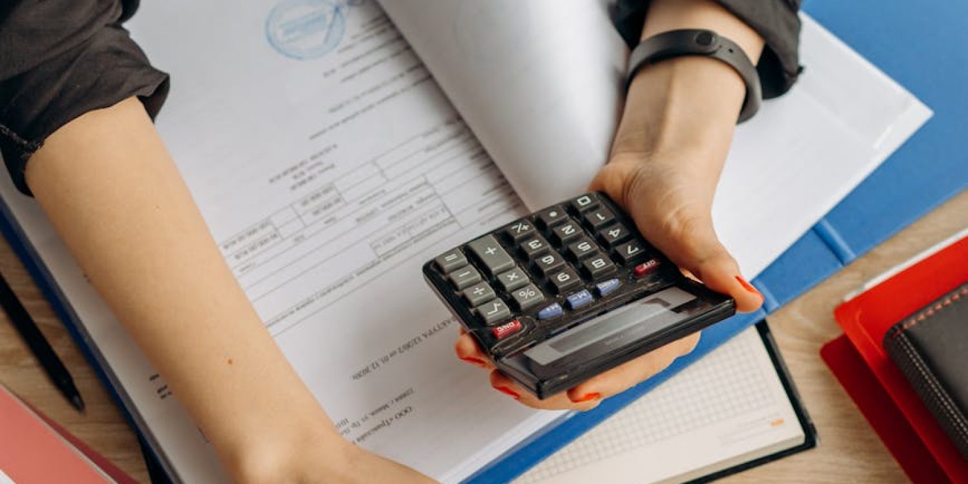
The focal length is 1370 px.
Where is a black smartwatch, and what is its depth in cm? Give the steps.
Position in the image: (703, 50)
Edges: (642, 40), (759, 77)
Size in pixels = √((759 − 642)² + (77 − 40)²) = 123 px
Actual size ≈ 6.1 cm
Distance from the camera = focal length × actual size / size in pixels = 1370 × 6.1 / 123 = 67.9 cm
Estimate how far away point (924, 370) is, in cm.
65.0
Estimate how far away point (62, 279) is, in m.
0.656
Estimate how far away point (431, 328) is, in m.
0.654
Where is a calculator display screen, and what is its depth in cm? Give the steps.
Position in the image: (615, 327)
Edges: (532, 360), (694, 296)
Size in pixels = √((694 − 532)² + (360 − 296)²) = 174 px
Actual size ≈ 7.3 cm
Distance from the camera = focal length × actual size / size in pixels = 1370 × 7.3 / 174 = 57.5 cm
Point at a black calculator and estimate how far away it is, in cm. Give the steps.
Position in the image: (568, 294)
Edges: (429, 282), (734, 303)
Size in pixels = √((734 − 429)² + (303 − 282)²) = 306 px
Actual size ≈ 13.3 cm
Distance from the camera = focal length × actual size / size in pixels = 1370 × 13.3 / 306 = 59.5 cm
